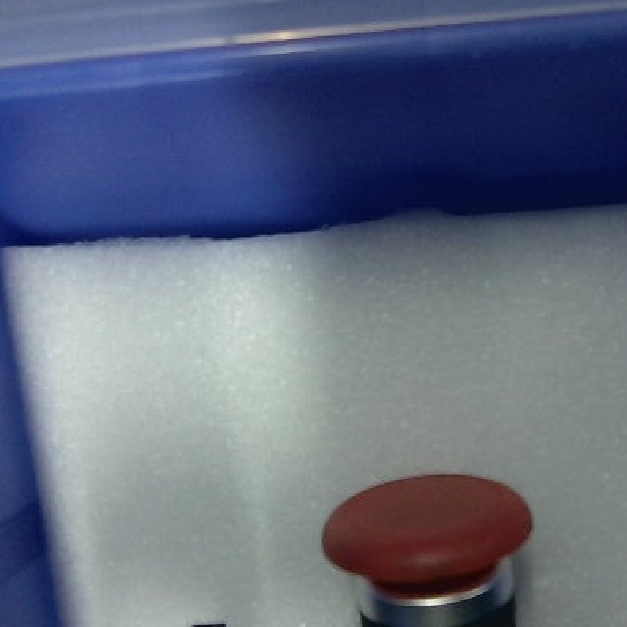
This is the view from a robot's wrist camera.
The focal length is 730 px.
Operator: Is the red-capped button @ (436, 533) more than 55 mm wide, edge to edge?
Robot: No
